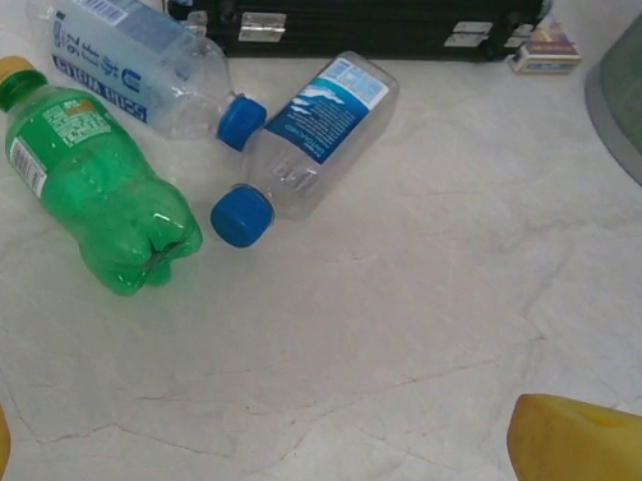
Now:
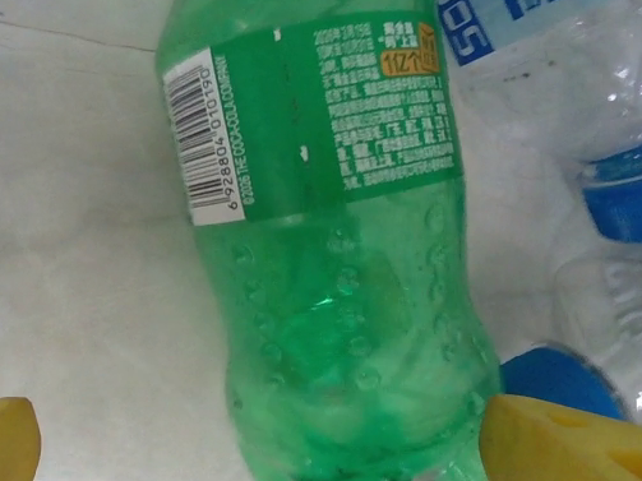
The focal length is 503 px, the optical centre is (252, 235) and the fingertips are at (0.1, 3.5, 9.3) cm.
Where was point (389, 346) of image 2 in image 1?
[110, 182]
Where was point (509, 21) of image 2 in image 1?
[136, 93]
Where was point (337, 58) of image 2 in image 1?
[51, 116]
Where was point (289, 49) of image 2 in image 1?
[36, 122]
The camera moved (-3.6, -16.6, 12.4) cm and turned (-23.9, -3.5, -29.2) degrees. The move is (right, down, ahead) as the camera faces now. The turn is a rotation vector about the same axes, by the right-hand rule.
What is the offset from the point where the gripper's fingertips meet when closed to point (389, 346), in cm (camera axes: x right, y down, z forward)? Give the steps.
Same point in image 1: (110, 182)
Lens distortion: small
Corrected for the turn = (110, 182) rotated by (23.9, 3.5, 29.2) degrees = (229, -112)
Disparity in y = -112 - 346 = -458 px
Pixels from centre = -112 - 235 = -347 px
Depth = (focal length * move down - pixels from centre * move ahead) / disparity = (503 * (-16.6) - (-347) * 12.4) / (-458) = (-8349.8 - (-4302.8)) / (-458) = -4047 / (-458) = 8.8 cm
Right of the camera = (x - centre x) * depth / focal length = (389 - 252) * 8.8 / 503 = 2.4 cm
Down from the camera = (y - centre y) * depth / focal length = (346 - 235) * 8.8 / 503 = 1.9 cm
Offset = (right, down, depth) - fingertips = (2.4, 1.9, 8.8) - (0.1, 3.5, 9.3) = (2.3, -1.6, -0.5) cm
Between the fingers? maybe
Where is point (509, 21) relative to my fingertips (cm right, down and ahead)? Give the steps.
Same point in image 1: (136, 93)
Lens distortion: small
Corrected for the turn = (136, 93) rotated by (23.9, 3.5, 29.2) degrees = (308, -215)
Disparity in y = -215 - 21 = -236 px
Pixels from centre = -215 - 235 = -450 px
Depth = (focal length * move down - pixels from centre * move ahead) / disparity = (503 * (-16.6) - (-450) * 12.4) / (-236) = (-8349.8 - (-5580)) / (-236) = -2769.8 / (-236) = 11.7 cm
Right of the camera = (x - centre x) * depth / focal length = (509 - 252) * 11.7 / 503 = 6.0 cm
Down from the camera = (y - centre y) * depth / focal length = (21 - 235) * 11.7 / 503 = -5.0 cm
Offset = (right, down, depth) - fingertips = (6.0, -5.0, 11.7) - (0.1, 3.5, 9.3) = (5.9, -8.5, 2.4) cm
Between the fingers? no
